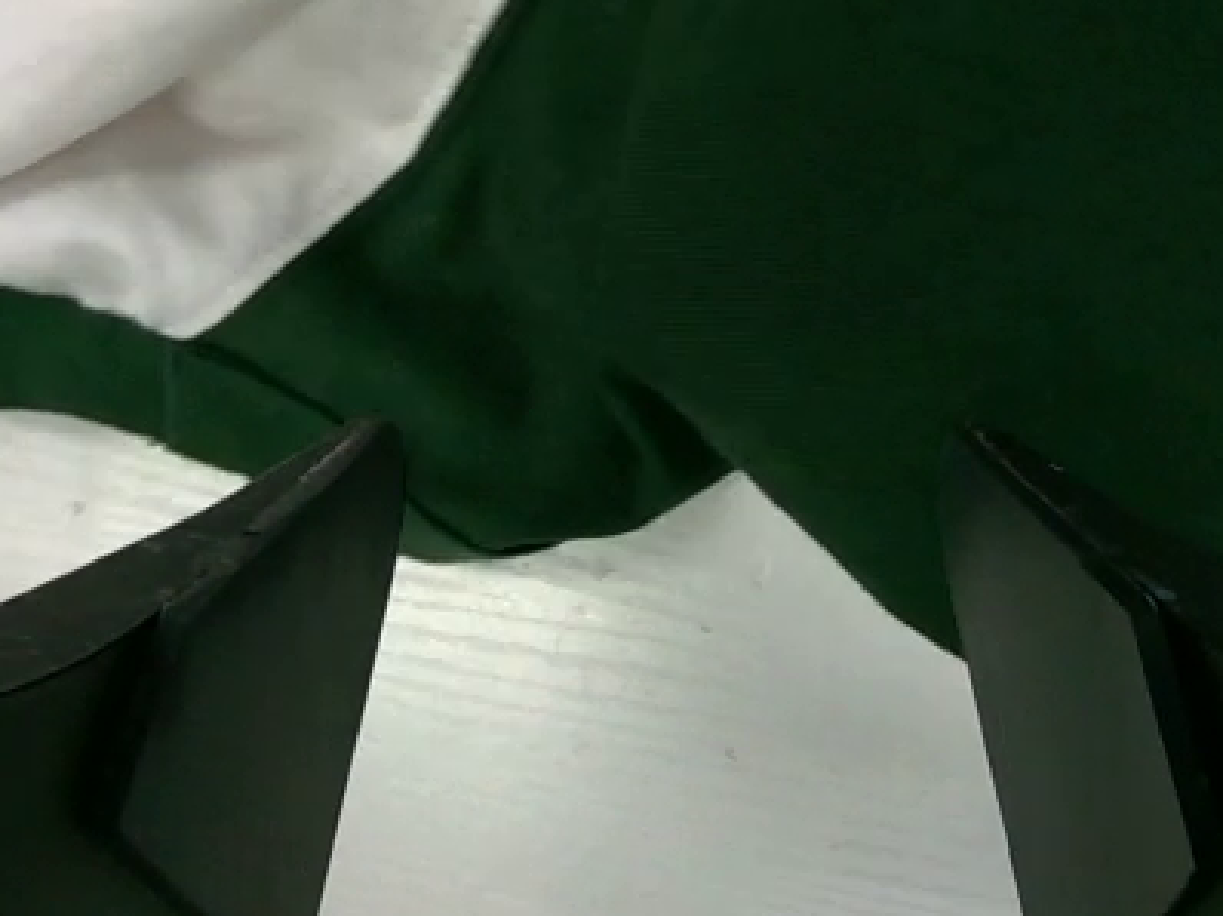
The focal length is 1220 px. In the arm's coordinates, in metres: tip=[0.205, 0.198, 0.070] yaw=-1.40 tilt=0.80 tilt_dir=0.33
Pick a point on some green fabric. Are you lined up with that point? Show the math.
Green fabric: at (871, 155)
Going straight down, the gripper lands at: (734, 369)
Error right in the image ≈ 0.025 m
Error up in the image ≈ 0.036 m
Image right, in the arm's axes = (cos(yaw), sin(yaw)) = (cos(-1.40), sin(-1.40)) = (0.170, -0.985)
Image up, in the arm's axes = (-sin(yaw), cos(yaw)) = (0.985, 0.170)
Move = error right × image right + error up × image up = 0.025 × (0.170, -0.985) + 0.036 × (0.985, 0.170) = (0.040, -0.019) m
New position = tip + move = (0.205, 0.198) + (0.040, -0.019) = (0.245, 0.179) m
Distance to move = √(0.040² + (-0.019)²) = 0.044 m
Lined up (within 0.02 m)? 0.044 ≥ 0.02, so no
